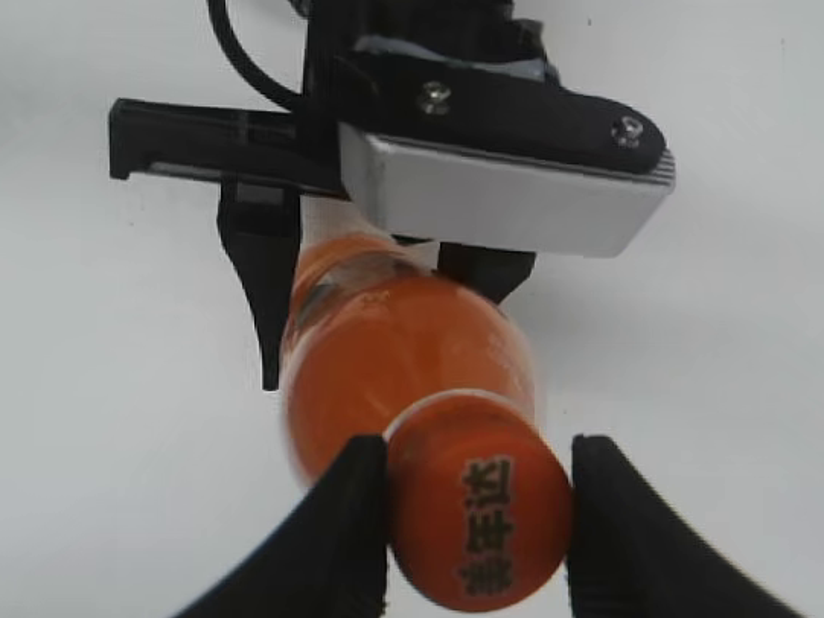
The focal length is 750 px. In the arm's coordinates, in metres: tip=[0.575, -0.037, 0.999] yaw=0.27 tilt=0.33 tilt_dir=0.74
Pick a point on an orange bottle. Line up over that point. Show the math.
Orange bottle: pixel (497, 521)
Spot straight below the gripper: (482, 495)
Error right in the picture ≈ -0.001 m
Error up in the picture ≈ 0.002 m
Picture right, in the arm's axes = (cos(yaw), sin(yaw)) = (cos(0.27), sin(0.27)) = (0.964, 0.267)
Picture up, in the arm's axes = (-sin(yaw), cos(yaw)) = (-0.267, 0.964)
Move = error right × picture right + error up × picture up = -0.001 × (0.964, 0.267) + 0.002 × (-0.267, 0.964) = (-0.001, 0.002) m
Target = tip + move = (0.575, -0.037) + (-0.001, 0.002) = (0.574, -0.035) m
Distance to move = √((-0.001)² + 0.002²) = 0.002 m
Lined up already (within 0.02 m)? 0.002 < 0.02, so yes
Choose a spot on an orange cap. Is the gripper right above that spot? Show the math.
Orange cap: pixel (480, 490)
Spot straight below the gripper: (482, 495)
Error right in the picture ≈ -0.004 m
Error up in the picture ≈ 0.007 m
Picture right, in the arm's axes = (cos(yaw), sin(yaw)) = (cos(0.27), sin(0.27)) = (0.964, 0.267)
Picture up, in the arm's axes = (-sin(yaw), cos(yaw)) = (-0.267, 0.964)
Move = error right × picture right + error up × picture up = -0.004 × (0.964, 0.267) + 0.007 × (-0.267, 0.964) = (-0.006, 0.006) m
Target = tip + move = (0.575, -0.037) + (-0.006, 0.006) = (0.569, -0.031) m
Distance to move = √((-0.006)² + 0.006²) = 0.008 m
Lined up (within 0.02 m)? 0.008 < 0.02, so yes
